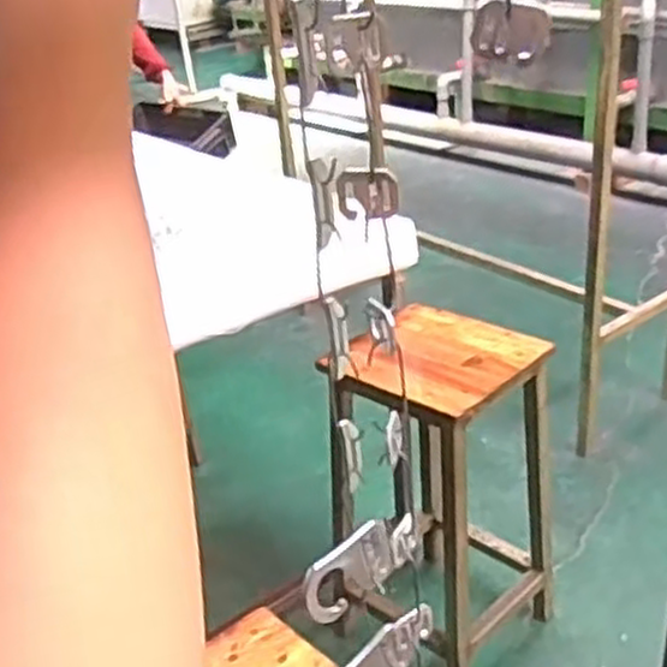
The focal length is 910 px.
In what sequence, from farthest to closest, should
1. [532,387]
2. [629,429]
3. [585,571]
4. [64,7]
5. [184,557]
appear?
[629,429] > [585,571] > [532,387] > [184,557] > [64,7]

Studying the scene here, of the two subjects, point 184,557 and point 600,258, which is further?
point 600,258

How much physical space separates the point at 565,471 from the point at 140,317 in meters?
2.267

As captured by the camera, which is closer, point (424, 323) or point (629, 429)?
point (424, 323)

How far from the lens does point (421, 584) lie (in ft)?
6.297

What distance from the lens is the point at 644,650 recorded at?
5.727ft

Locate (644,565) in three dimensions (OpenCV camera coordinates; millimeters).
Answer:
(678, 506, 1957)

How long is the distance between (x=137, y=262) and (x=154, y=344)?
22 millimetres

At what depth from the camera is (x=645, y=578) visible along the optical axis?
1925 millimetres

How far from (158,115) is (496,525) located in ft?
4.744

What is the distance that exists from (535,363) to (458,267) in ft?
4.285

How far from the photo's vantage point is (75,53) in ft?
0.705

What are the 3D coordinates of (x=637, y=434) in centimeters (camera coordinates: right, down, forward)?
(81.8, 27.3, 243.0)

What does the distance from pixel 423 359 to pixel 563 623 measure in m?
0.690

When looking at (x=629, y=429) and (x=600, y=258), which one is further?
(x=629, y=429)

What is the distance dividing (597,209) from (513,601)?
2.783ft

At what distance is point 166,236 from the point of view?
5.639 ft

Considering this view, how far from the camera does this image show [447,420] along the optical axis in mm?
1403

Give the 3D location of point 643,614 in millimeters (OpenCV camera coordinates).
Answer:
(635, 577, 1837)

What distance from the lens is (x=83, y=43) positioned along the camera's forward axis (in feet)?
0.709

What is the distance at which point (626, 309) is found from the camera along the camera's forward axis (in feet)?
7.479

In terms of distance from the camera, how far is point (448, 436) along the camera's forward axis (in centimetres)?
141.4

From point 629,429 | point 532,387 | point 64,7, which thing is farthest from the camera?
point 629,429
